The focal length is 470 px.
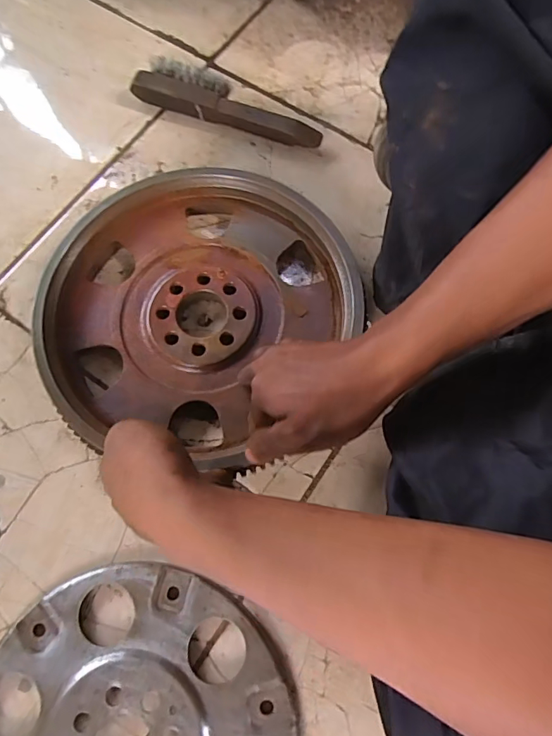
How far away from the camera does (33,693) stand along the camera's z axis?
1.259 feet

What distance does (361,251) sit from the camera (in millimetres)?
520

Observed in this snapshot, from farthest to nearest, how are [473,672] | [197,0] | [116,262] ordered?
[197,0]
[116,262]
[473,672]

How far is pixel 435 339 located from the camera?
29.4 centimetres

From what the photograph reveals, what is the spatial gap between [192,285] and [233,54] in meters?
0.344

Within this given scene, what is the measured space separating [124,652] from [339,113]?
2.019 ft

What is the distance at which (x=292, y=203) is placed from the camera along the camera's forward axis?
1.609 ft

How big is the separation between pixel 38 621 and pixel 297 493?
0.247 m

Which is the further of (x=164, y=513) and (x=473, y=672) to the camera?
(x=164, y=513)

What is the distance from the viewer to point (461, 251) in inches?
11.75

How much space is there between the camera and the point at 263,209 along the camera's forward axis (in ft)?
1.675

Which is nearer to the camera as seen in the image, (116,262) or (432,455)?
(432,455)

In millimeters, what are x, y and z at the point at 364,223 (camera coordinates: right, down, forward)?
(99, -163, 533)

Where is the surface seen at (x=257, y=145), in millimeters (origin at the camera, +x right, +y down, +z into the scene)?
(-22, -265, 565)

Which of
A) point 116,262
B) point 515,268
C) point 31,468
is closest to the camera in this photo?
point 515,268

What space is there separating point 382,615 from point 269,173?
48.8 centimetres

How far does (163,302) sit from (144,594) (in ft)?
0.891

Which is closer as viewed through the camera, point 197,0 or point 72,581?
point 72,581

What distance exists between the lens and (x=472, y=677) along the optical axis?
182 mm

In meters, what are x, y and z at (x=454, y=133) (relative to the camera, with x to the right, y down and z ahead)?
(0.139, -0.183, 0.370)

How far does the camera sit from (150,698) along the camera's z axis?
1.251 feet

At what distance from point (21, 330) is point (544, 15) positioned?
1.705 feet

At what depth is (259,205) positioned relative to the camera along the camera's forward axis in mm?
510
